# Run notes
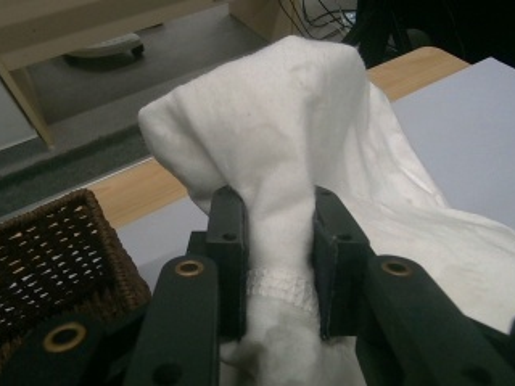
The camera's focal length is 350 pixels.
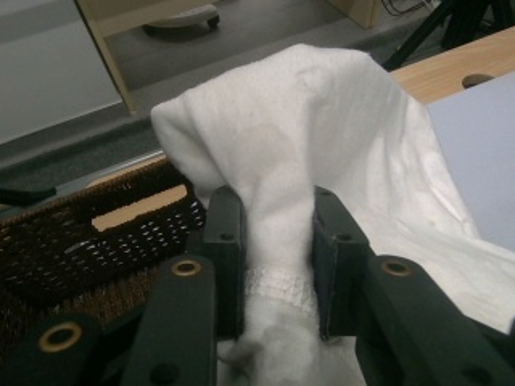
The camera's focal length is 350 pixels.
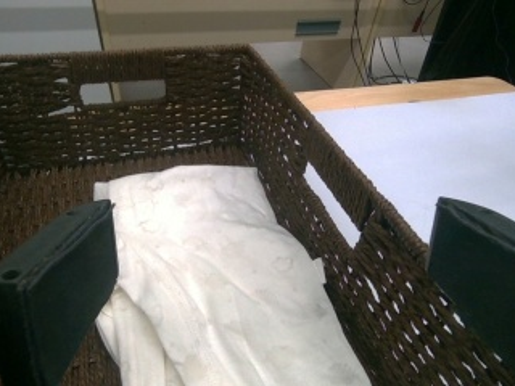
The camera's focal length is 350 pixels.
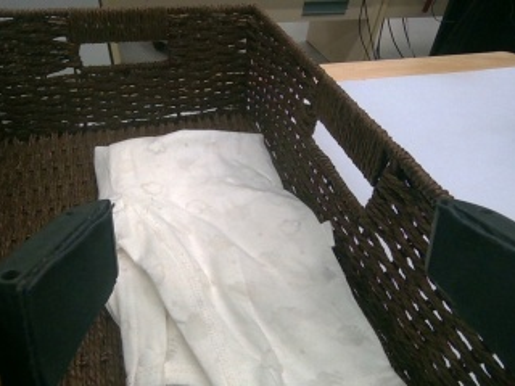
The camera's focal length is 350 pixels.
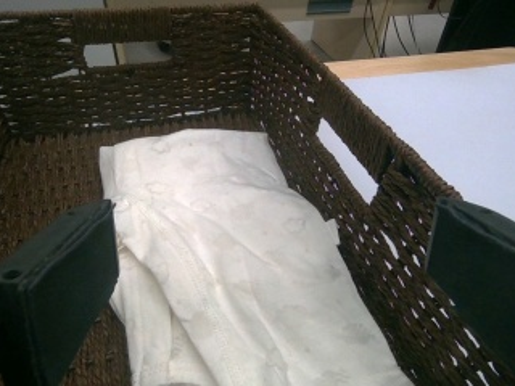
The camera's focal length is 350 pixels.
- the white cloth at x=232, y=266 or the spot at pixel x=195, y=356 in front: The spot at pixel x=195, y=356.
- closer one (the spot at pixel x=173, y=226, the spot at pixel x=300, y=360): The spot at pixel x=300, y=360.
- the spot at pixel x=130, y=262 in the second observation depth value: 12.5 inches.
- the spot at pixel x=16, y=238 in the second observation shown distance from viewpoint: 9.6 inches.
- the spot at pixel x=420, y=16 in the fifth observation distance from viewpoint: 68.1 inches.
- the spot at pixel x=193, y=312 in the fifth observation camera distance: 7.7 inches.
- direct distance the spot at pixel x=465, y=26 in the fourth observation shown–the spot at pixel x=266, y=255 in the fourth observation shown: 58.1 inches.
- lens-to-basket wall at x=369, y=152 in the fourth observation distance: 7.9 inches.
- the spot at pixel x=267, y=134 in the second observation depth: 4.3 inches.
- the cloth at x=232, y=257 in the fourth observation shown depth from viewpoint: 9.2 inches.
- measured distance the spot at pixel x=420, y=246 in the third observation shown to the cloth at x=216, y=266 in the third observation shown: 5.8 inches.
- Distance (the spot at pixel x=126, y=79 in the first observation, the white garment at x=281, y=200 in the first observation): 66.4 inches.
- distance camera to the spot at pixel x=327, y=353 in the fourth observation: 7.7 inches.
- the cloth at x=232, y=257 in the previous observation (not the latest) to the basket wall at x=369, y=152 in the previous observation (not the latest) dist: 4.3 inches.
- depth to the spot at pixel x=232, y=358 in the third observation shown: 8.5 inches.
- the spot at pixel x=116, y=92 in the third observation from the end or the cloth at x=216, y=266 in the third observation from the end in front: The cloth at x=216, y=266 in the third observation from the end.
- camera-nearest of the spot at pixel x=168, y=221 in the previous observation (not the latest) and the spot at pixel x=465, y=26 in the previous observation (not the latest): The spot at pixel x=168, y=221 in the previous observation (not the latest).
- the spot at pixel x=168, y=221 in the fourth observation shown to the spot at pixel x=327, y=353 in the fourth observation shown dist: 5.3 inches.
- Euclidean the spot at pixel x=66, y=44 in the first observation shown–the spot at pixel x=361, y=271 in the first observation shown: 53.5 inches.
